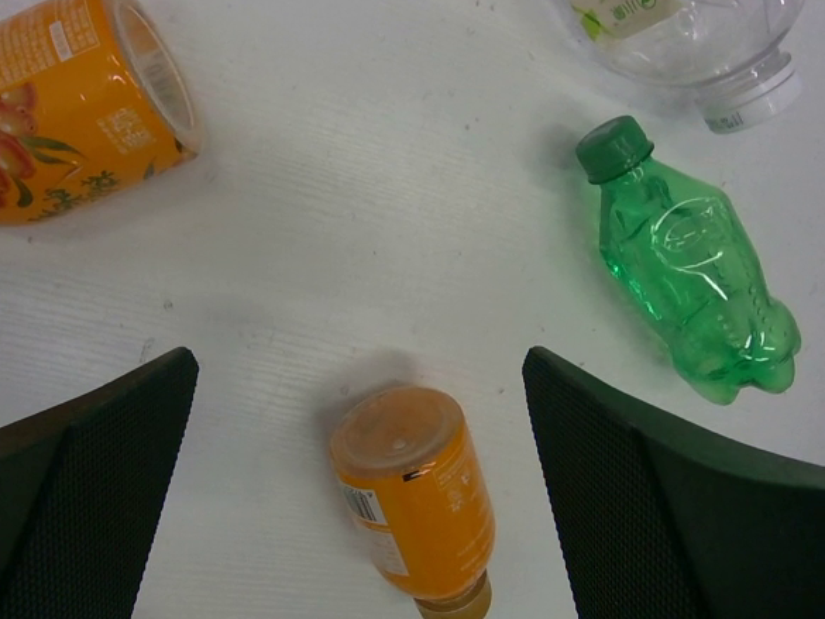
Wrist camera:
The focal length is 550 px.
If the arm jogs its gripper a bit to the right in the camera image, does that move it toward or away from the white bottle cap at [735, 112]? Toward.
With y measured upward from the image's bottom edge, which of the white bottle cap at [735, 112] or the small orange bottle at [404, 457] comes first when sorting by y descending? The white bottle cap.
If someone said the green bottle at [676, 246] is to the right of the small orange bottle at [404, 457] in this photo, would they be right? Yes.
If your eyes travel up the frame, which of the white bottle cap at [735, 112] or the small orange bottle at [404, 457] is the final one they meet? The white bottle cap.
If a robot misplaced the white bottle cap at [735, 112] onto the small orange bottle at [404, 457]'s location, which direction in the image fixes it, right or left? Right.
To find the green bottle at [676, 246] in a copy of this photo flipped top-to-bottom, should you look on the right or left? Right.
